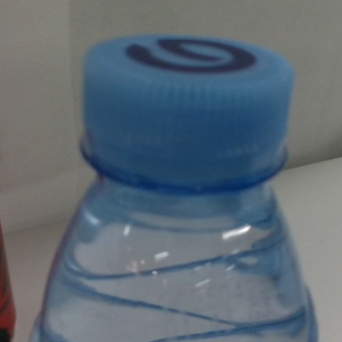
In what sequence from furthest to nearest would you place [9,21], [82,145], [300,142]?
[300,142] → [82,145] → [9,21]

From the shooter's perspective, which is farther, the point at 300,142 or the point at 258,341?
the point at 300,142

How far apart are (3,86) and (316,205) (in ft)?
0.686

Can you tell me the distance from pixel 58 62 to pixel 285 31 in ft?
0.491

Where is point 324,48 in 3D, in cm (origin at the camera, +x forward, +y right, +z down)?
(33.2, 11.1, -8.9)

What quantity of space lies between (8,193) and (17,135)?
3.2 cm

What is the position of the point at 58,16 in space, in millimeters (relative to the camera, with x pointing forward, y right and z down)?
(227, -53, -73)

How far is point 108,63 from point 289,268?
0.157 m

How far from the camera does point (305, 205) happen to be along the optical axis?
1.028 ft

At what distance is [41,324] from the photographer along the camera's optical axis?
225 mm

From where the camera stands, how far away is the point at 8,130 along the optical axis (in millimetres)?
238

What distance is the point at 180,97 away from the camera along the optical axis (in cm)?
29.2

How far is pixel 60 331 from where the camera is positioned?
222 millimetres

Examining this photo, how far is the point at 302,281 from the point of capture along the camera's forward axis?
0.260m

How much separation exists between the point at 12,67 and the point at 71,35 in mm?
32

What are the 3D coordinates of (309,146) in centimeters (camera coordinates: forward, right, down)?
(38.2, 11.6, -2.0)

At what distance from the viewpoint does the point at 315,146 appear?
15.28 inches

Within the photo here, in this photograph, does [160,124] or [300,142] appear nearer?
[160,124]

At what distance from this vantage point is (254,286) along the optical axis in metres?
0.253

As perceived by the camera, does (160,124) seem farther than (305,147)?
No

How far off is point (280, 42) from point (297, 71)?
0.033 m

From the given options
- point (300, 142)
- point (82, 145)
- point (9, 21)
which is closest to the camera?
point (9, 21)

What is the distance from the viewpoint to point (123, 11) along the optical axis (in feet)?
0.801
